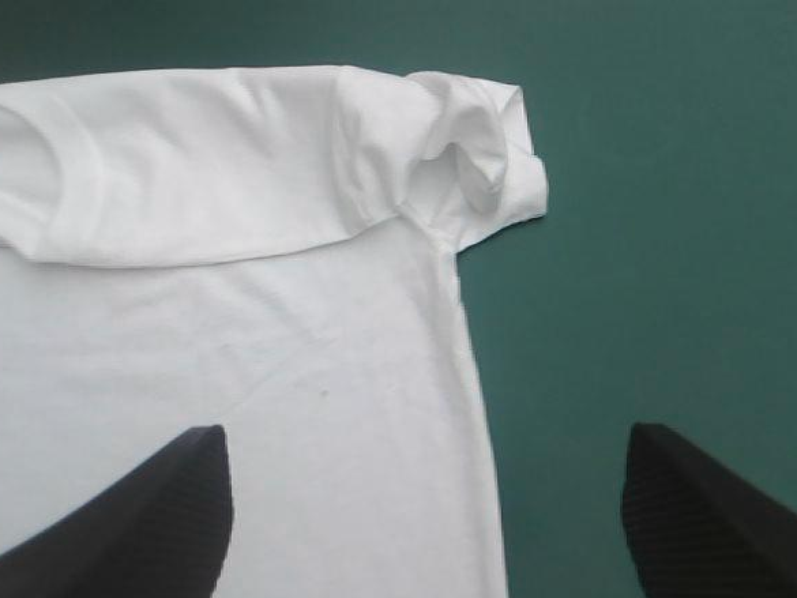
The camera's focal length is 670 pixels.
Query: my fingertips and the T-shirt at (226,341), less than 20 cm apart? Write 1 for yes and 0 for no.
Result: 0
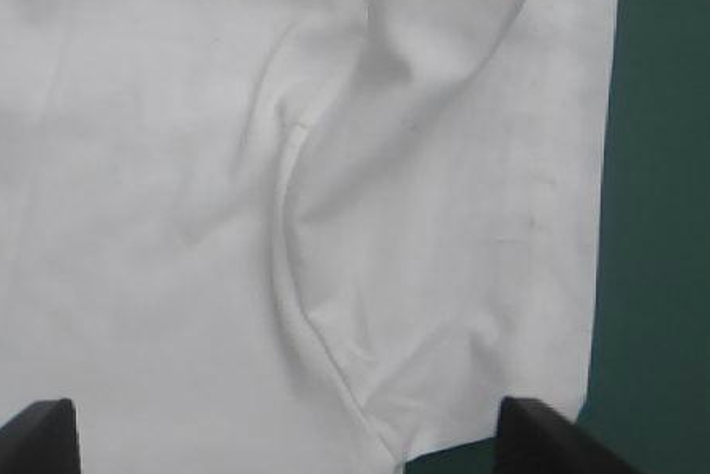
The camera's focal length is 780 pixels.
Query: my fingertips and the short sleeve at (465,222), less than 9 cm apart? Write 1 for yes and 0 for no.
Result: 0
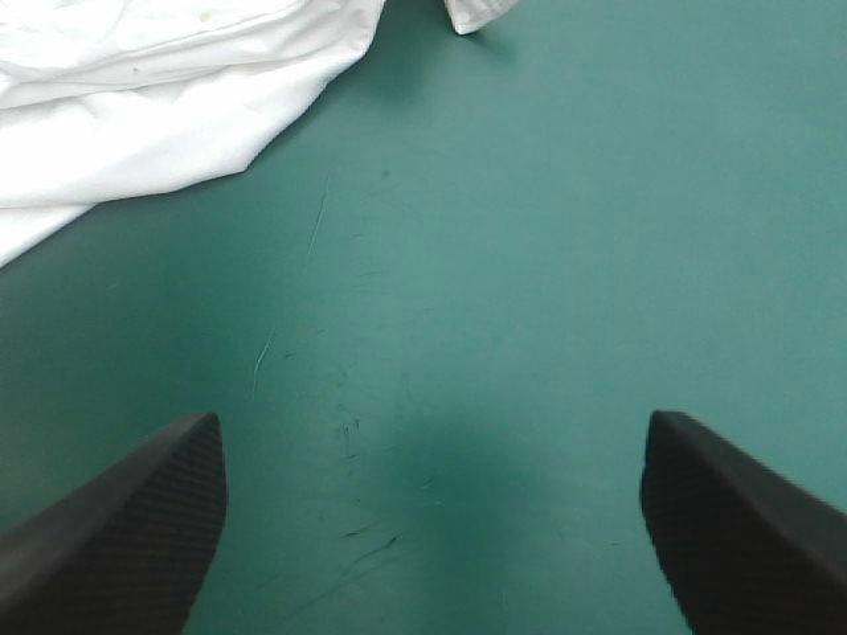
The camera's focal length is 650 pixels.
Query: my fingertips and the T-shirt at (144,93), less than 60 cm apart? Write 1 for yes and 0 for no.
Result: 1
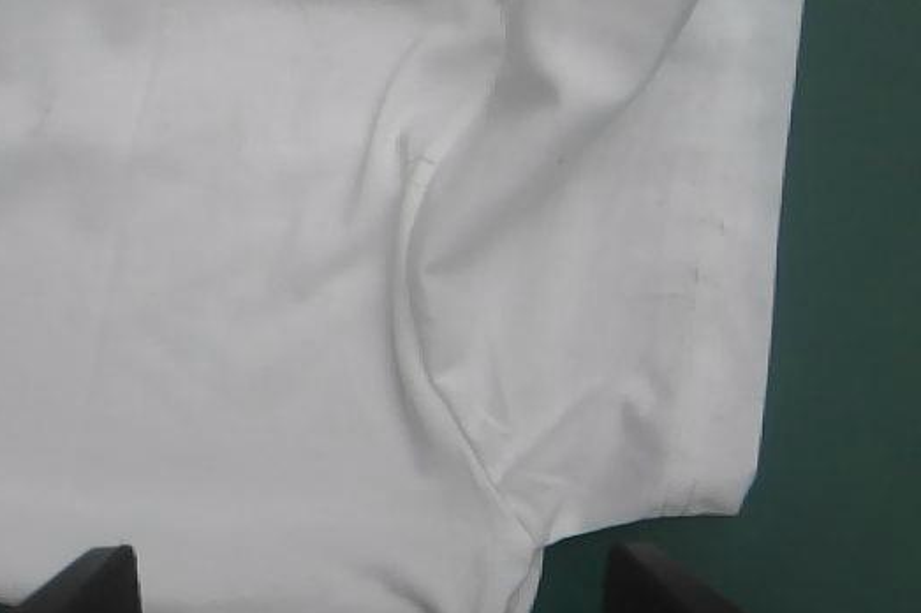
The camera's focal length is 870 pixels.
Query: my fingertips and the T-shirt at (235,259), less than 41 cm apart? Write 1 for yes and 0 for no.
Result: 1
